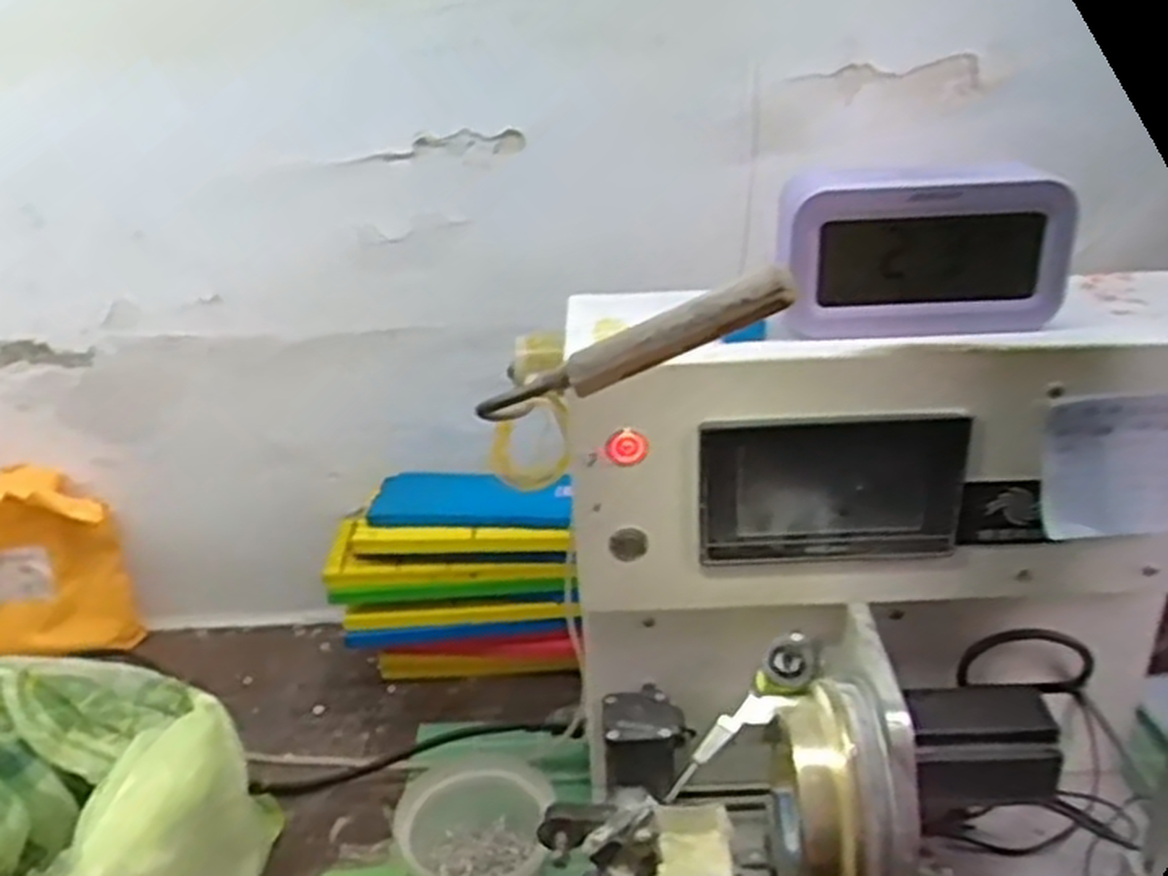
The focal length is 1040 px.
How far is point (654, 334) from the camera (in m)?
0.407
